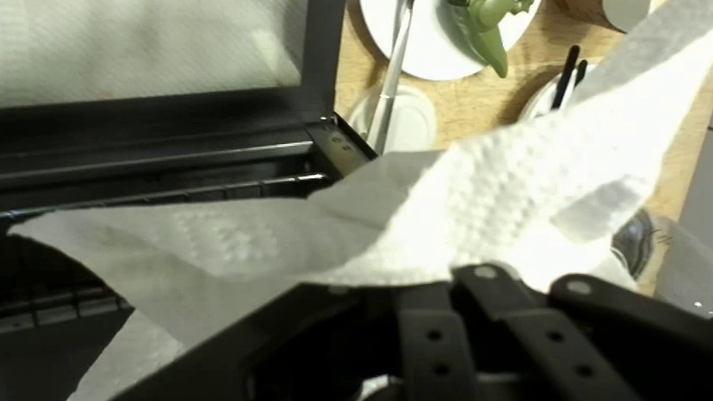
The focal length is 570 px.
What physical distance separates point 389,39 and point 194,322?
33.8 centimetres

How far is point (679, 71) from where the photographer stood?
0.468 ft

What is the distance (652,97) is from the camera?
14.2 cm

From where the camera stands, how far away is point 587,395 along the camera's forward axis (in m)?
0.086

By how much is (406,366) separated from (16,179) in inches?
12.70

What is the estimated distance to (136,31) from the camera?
364 millimetres

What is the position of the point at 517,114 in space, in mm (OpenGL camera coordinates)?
(149, 81, -540)

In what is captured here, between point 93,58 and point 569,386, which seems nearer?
point 569,386

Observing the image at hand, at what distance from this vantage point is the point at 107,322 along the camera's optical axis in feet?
0.813

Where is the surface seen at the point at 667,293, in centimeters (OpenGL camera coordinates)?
(27.6, -8.2, -53.1)

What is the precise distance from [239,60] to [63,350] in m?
0.240

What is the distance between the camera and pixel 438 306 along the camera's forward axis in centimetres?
11.3

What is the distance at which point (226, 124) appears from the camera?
1.293 feet

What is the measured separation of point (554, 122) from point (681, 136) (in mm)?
611

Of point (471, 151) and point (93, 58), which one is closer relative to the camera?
point (471, 151)

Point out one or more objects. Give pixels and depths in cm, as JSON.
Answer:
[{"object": "crumpled white towel", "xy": [492, 208], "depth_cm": 13.8}]

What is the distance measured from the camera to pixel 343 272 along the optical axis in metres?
0.125

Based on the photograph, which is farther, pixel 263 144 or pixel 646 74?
pixel 263 144
